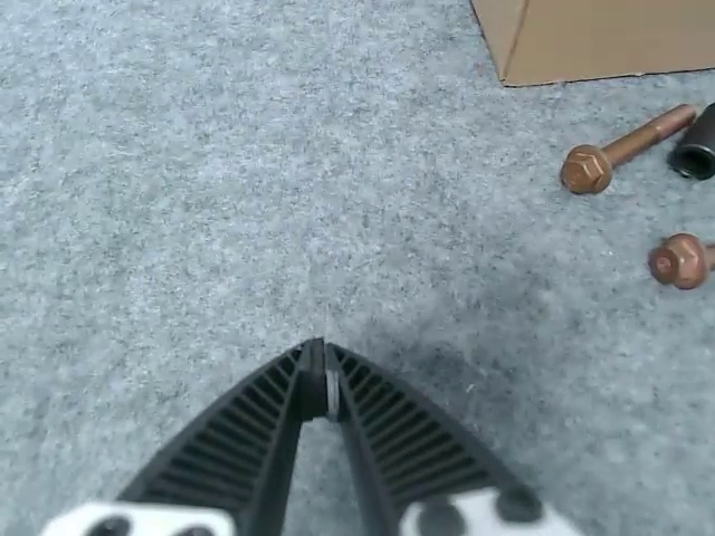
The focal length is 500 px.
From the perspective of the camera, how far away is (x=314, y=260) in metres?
0.193

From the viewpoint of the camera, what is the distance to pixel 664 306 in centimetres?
18.3

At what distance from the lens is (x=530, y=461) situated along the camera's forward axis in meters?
0.158

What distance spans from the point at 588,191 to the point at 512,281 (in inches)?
2.03

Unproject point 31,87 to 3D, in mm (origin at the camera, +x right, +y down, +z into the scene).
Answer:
(-155, -87, 241)

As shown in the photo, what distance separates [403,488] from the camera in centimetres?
8.1

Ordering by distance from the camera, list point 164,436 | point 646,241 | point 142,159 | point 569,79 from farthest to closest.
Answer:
1. point 569,79
2. point 142,159
3. point 646,241
4. point 164,436

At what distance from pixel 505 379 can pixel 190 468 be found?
0.383 feet

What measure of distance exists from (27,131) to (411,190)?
0.174m

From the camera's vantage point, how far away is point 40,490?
0.508 feet

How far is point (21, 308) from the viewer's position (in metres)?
0.185

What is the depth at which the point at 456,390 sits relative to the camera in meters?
0.169

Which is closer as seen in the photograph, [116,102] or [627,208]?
[627,208]

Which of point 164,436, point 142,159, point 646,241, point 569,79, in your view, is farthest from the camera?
point 569,79

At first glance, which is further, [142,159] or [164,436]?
[142,159]

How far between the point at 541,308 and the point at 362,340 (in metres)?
0.066

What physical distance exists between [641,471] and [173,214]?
0.189m

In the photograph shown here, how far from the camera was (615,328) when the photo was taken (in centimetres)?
17.9

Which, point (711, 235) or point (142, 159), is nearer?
point (711, 235)

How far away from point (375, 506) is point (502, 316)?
112 mm

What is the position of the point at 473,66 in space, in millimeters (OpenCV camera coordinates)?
(57, -98, 245)

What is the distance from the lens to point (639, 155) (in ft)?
0.710

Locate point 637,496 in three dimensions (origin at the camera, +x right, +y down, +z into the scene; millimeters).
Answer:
(85, 69, 153)
